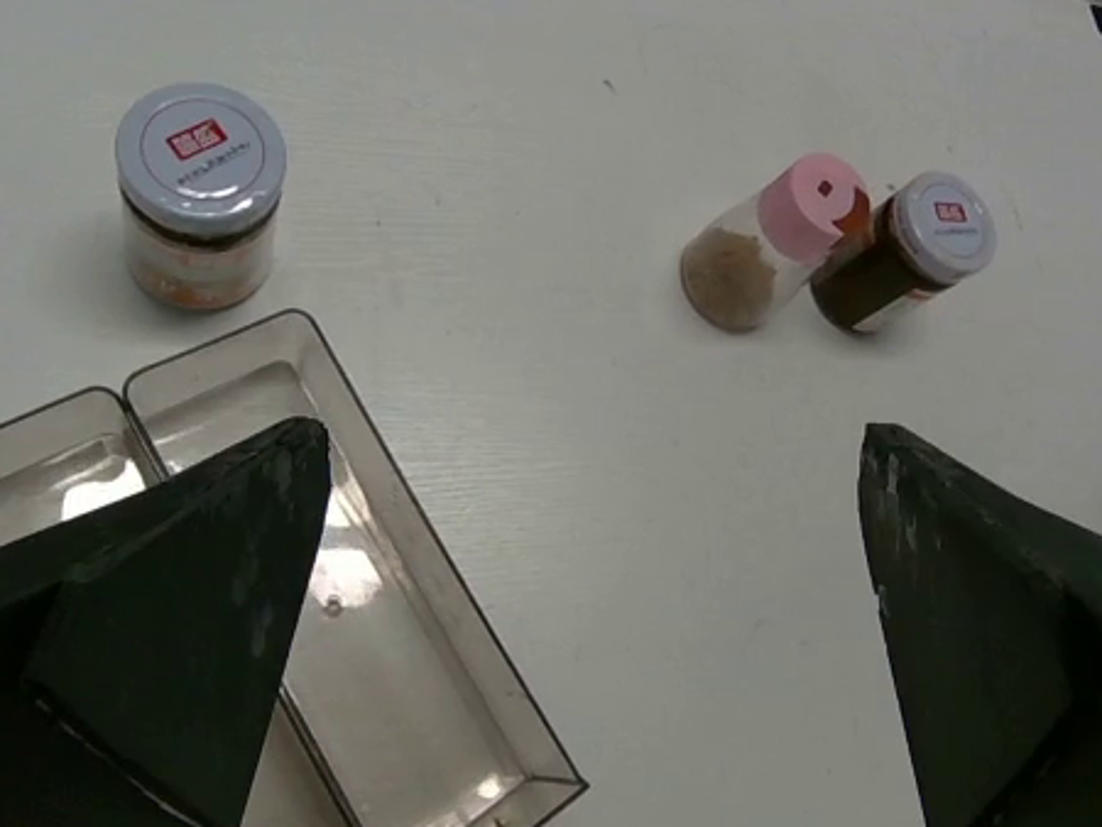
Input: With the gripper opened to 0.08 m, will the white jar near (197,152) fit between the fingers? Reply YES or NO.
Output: YES.
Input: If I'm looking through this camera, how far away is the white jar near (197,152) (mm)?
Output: It's 367 mm away.
